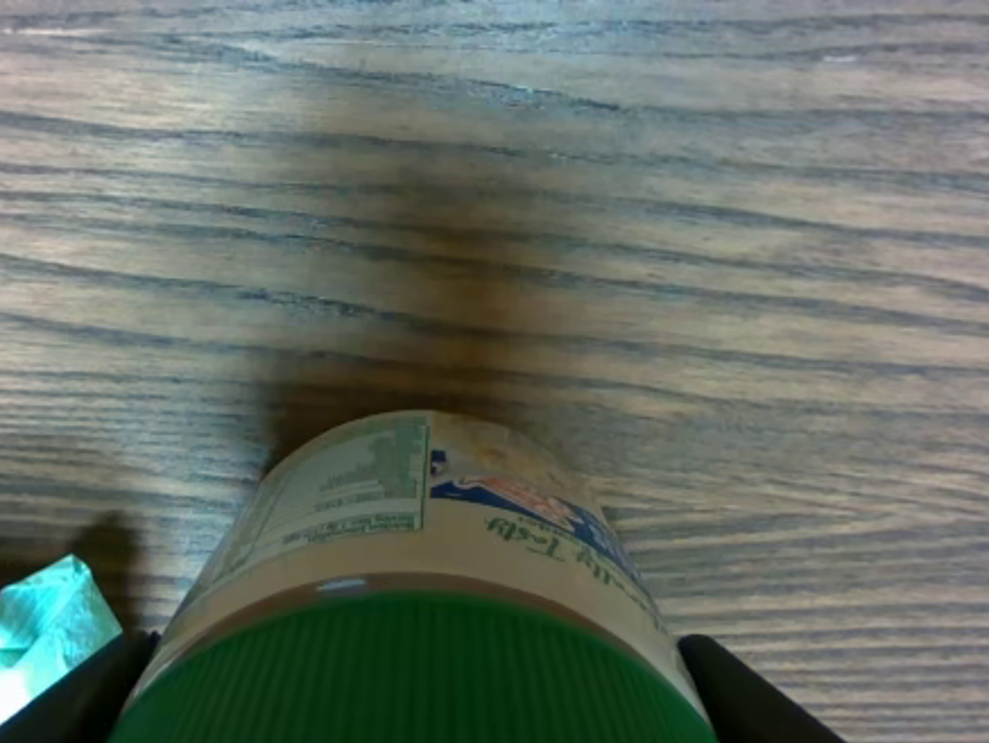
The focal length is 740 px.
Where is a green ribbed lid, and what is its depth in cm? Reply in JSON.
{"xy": [399, 703], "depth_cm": 5.5}
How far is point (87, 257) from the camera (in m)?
0.12
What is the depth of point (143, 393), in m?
0.12
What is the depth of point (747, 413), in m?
0.12
